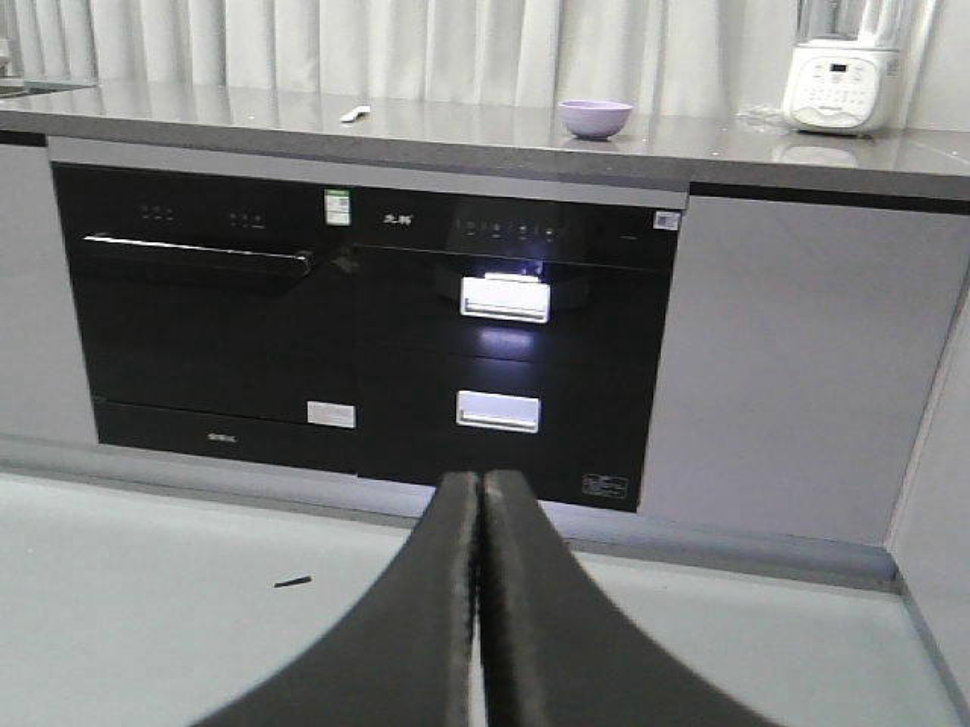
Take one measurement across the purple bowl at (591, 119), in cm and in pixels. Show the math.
Real span ≈ 11.7 cm
Endpoints: (561, 119), (628, 119)
Span in the image = 628 - 561 = 67 px
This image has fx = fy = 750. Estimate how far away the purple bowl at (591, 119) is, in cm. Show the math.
Distance from the camera = focal length × real span / span in the image = 750 × 11.7 / 67 = 131.0 cm
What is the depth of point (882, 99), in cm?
145.2
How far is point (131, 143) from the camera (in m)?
1.377
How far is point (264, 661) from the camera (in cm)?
127.0
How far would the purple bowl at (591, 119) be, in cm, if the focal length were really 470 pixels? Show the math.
Distance from the camera = focal length × real span / span in the image = 470 × 11.7 / 67 = 82.1 cm
